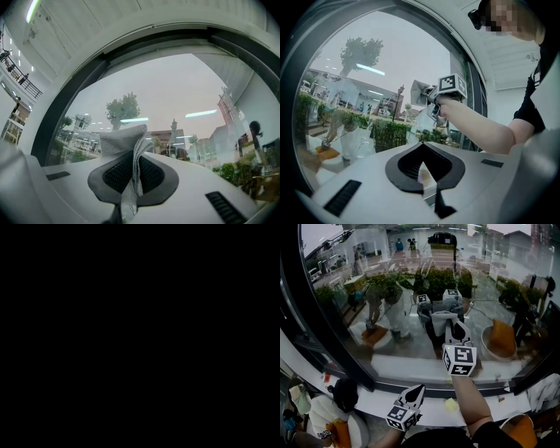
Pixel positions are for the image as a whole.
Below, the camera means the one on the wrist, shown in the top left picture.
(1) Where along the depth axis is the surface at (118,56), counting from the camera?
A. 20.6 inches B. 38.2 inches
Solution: B. 38.2 inches
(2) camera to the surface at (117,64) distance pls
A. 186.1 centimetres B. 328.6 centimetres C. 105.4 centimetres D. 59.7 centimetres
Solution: C. 105.4 centimetres
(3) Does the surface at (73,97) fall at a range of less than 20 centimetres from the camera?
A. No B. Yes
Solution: A. No
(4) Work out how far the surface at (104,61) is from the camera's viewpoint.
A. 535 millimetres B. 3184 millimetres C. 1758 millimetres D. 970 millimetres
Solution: D. 970 millimetres
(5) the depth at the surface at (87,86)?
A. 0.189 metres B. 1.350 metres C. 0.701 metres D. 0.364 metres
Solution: C. 0.701 metres
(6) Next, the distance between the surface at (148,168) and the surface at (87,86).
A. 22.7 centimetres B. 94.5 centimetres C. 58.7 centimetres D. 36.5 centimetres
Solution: B. 94.5 centimetres
